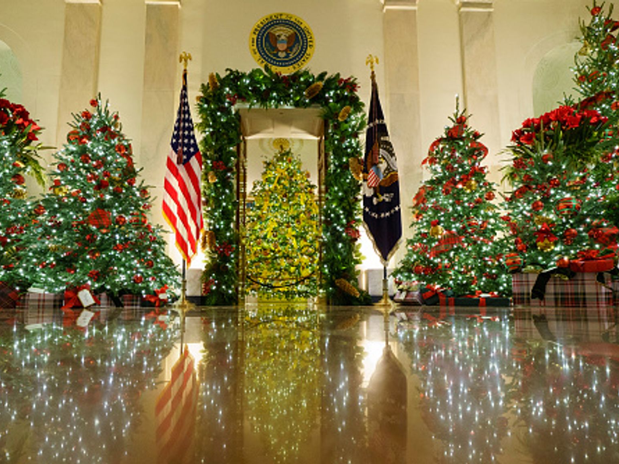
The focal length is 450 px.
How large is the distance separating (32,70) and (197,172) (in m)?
5.22

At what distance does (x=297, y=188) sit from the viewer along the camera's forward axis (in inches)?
483

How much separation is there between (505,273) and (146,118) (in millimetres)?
6845

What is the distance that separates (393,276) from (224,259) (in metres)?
2.75

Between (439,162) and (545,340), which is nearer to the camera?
(545,340)

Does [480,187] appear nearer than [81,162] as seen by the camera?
No

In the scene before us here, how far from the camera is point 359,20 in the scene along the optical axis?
9114 millimetres

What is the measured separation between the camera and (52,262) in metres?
5.44

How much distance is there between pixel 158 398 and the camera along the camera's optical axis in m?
0.57

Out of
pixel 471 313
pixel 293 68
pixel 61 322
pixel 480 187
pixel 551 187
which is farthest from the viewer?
pixel 293 68

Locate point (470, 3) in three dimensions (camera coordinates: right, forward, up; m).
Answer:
(3.31, 9.41, 4.71)

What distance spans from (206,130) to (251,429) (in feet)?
25.0

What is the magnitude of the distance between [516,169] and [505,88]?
383 centimetres

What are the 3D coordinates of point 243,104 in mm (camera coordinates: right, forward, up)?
(-1175, 7847, 2242)

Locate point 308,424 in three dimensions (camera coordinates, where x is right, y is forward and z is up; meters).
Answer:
(0.00, 0.46, -0.20)

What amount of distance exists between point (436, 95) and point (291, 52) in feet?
9.96

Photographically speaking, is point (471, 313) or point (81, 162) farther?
point (81, 162)

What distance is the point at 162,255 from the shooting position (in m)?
6.25

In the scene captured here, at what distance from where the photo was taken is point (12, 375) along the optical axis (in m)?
0.71

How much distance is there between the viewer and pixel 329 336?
1.60 m

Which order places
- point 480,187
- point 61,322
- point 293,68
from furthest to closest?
point 293,68 → point 480,187 → point 61,322

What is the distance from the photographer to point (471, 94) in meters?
9.15

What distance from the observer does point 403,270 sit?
284 inches
